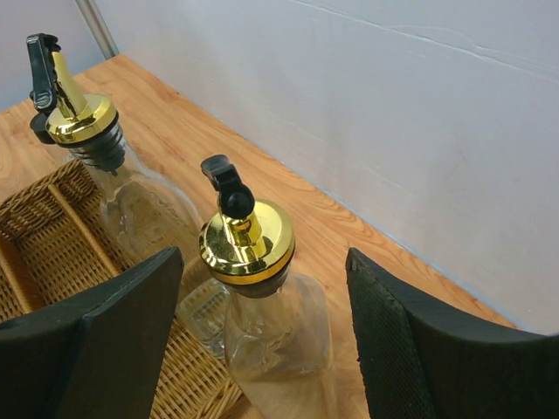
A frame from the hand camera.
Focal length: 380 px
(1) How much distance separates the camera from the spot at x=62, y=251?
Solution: 48.3 centimeters
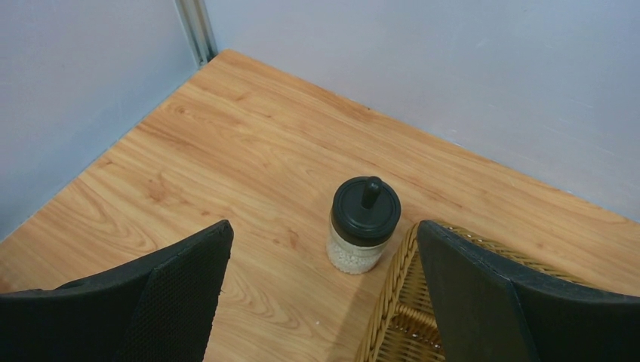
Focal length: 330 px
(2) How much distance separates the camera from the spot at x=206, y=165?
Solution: 43.6 centimeters
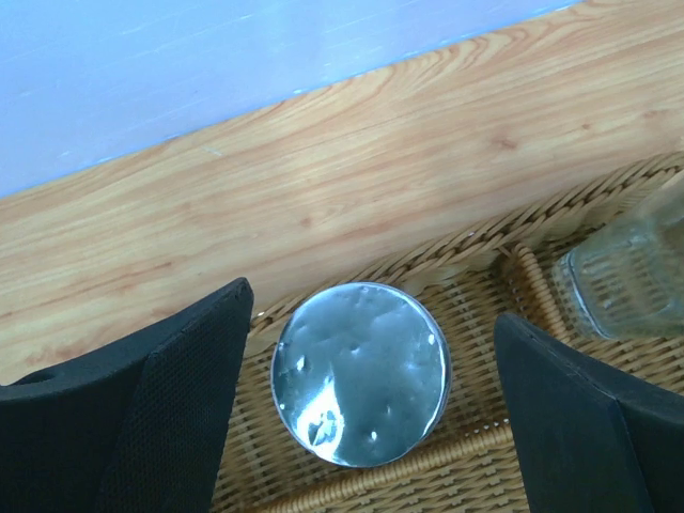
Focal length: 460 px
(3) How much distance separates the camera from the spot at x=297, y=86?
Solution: 34.1 centimeters
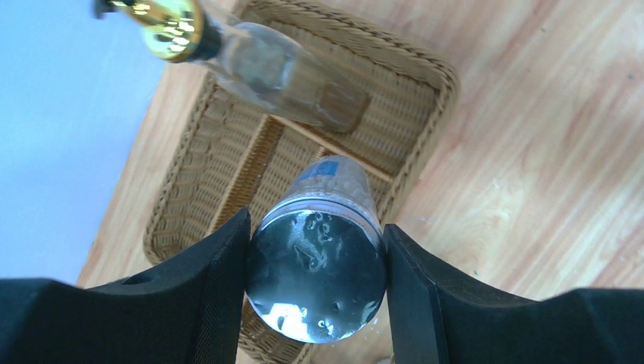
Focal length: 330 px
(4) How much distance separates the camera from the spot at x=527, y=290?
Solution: 33.5 centimeters
